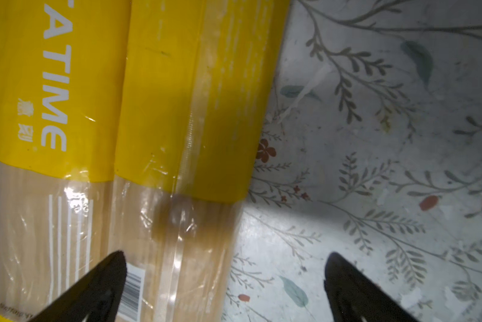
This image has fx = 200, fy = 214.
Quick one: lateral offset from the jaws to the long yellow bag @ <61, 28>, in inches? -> left 3.3 inches
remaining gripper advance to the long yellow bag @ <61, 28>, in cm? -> 5.4 centimetres
